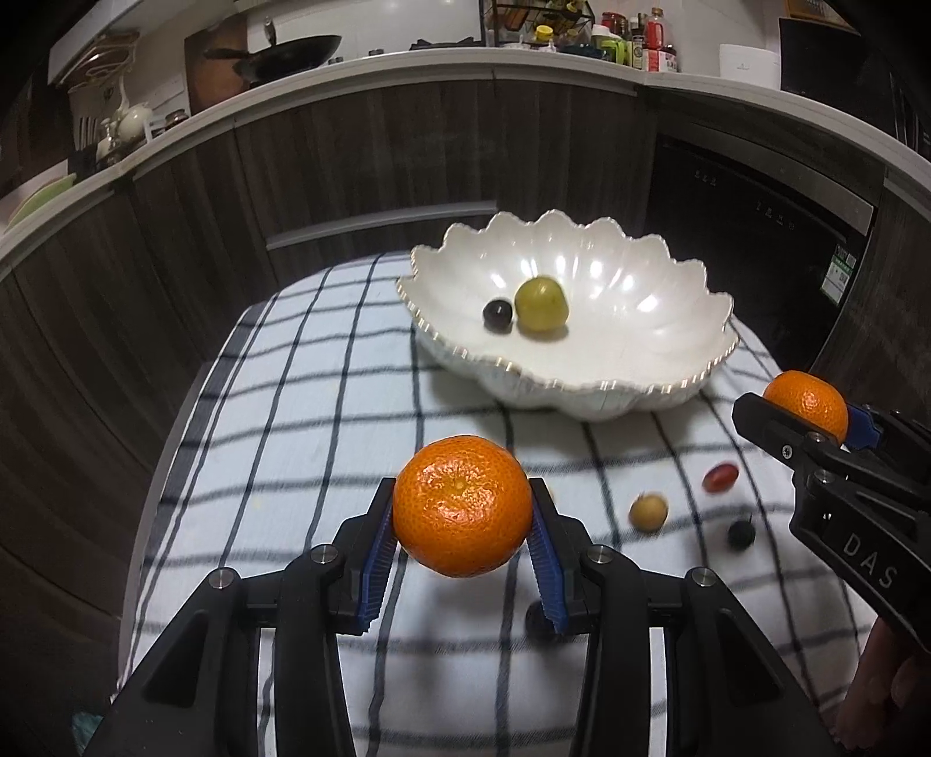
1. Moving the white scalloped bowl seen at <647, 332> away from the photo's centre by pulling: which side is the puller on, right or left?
right
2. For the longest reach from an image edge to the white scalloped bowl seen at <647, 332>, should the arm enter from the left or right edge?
left
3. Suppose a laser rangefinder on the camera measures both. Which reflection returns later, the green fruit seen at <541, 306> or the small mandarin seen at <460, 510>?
the green fruit
